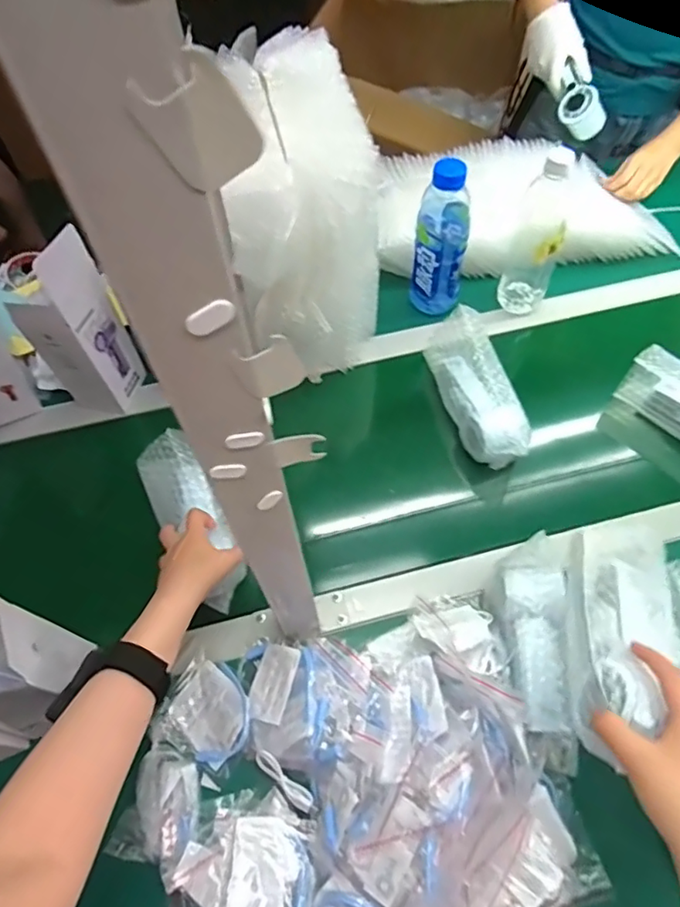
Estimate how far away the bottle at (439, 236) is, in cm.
74.5
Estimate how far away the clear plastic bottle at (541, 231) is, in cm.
74.0
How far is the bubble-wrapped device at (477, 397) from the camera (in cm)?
69.3
